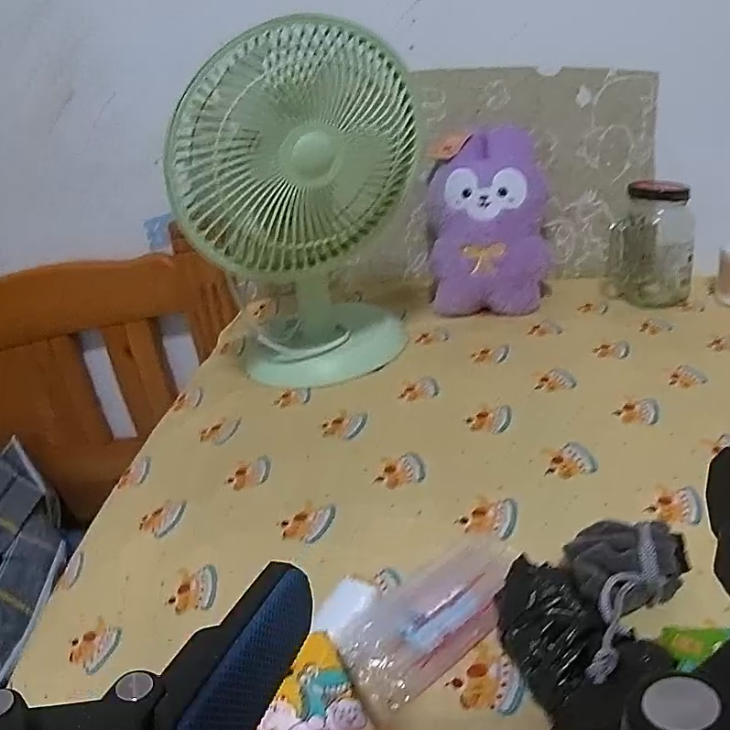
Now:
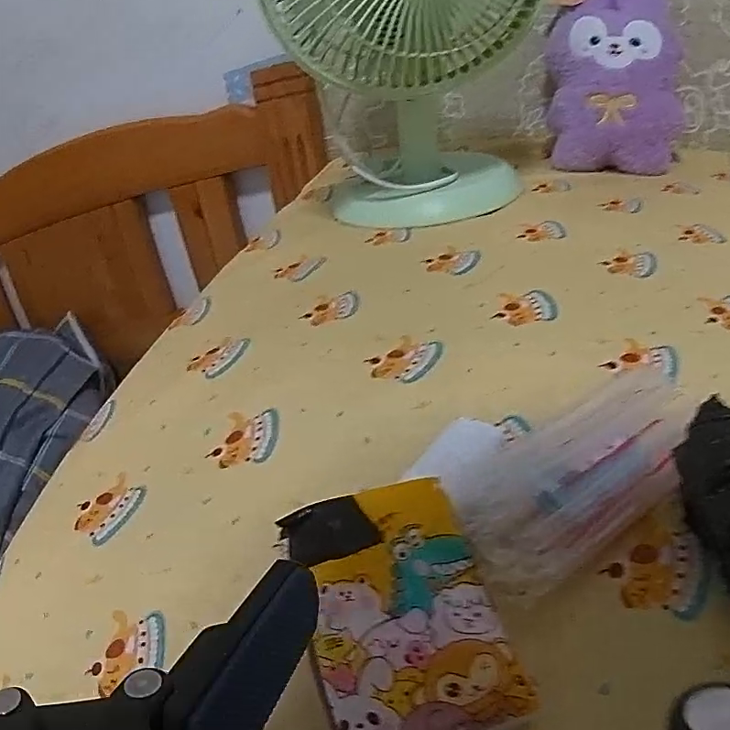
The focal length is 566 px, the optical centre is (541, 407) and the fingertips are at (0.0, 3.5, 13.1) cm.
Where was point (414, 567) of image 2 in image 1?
[313, 689]
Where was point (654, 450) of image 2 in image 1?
[482, 595]
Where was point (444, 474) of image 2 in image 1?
[332, 626]
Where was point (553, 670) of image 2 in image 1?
out of view
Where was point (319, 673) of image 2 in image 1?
out of view
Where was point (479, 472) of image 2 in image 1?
[358, 620]
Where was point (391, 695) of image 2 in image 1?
out of view
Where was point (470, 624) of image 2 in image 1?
[350, 723]
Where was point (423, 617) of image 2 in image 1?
[321, 720]
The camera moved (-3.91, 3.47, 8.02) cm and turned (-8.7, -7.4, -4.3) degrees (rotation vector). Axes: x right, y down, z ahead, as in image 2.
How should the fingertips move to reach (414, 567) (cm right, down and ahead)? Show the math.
Match in image 1: (313, 689)
Lens distortion: too large to triangulate
Depth by eye: about 13.7 cm
Right of the camera: about -3.2 cm
Down from the camera: about 4.1 cm
Offset = (right, down, depth) - fingertips = (-3.2, 4.1, 13.7) - (0.0, 3.5, 13.1) = (-3.2, 0.6, 0.6) cm
Would closing now pinch that exact spot? maybe
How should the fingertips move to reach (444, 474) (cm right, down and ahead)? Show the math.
Match in image 1: (332, 626)
Lens distortion: too large to triangulate
Depth by eye: about 18.9 cm
Right of the camera = (x - centre x) * depth / focal length = (444 - 541) * 18.9 / 566 = -3.2 cm
Down from the camera = (y - centre y) * depth / focal length = (474 - 407) * 18.9 / 566 = 2.2 cm
Offset = (right, down, depth) - fingertips = (-3.2, 2.2, 18.9) - (0.0, 3.5, 13.1) = (-3.2, -1.3, 5.8) cm
Would closing now pinch that exact spot? no
